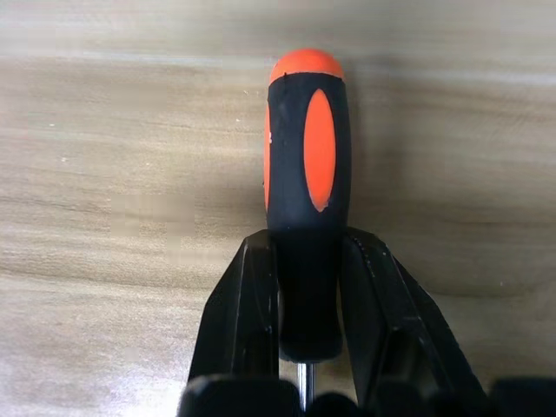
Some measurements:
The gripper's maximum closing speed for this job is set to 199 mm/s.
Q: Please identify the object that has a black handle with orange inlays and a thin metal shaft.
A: The object is a screwdriver.
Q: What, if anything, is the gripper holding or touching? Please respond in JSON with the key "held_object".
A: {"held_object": "screwdriver"}
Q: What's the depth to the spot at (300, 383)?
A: About 0.096 m.
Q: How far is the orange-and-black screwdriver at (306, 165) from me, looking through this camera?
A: About 0.087 m.
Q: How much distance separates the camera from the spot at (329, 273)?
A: About 0.090 m.
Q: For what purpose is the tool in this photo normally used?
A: Turning screws
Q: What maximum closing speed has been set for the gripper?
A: The maximum closing speed is set to 199 mm/s.
